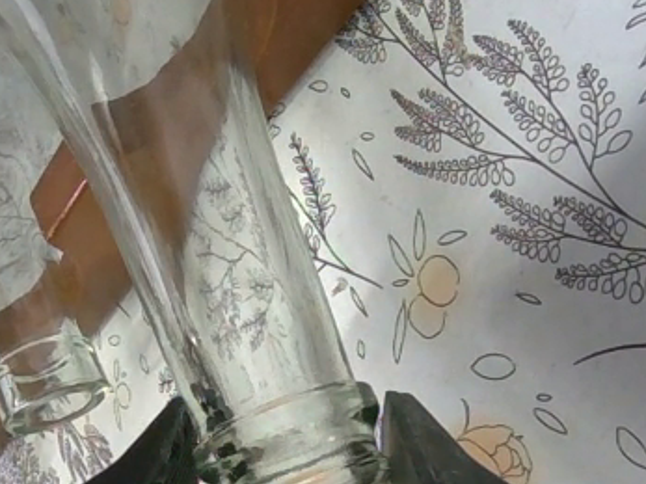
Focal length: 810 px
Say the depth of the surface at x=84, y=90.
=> roughly 13.1 cm
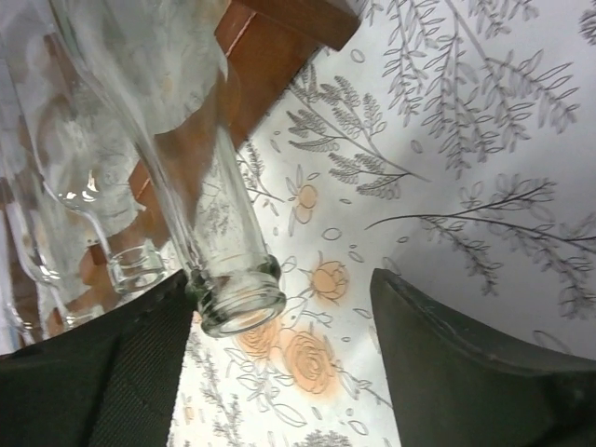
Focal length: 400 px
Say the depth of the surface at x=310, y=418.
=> roughly 18.0 cm
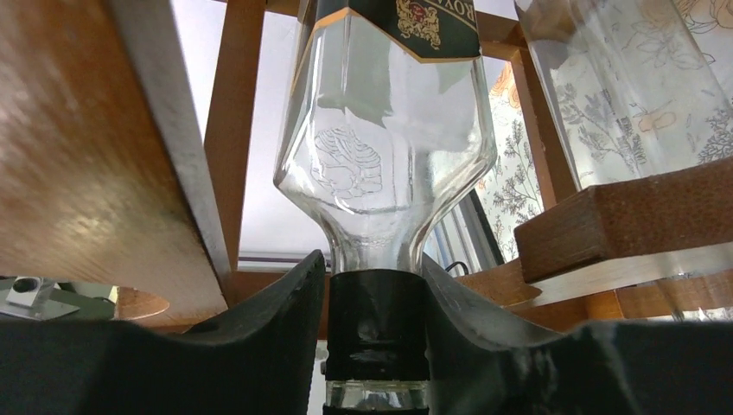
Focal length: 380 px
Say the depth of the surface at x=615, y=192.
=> roughly 7.5 cm
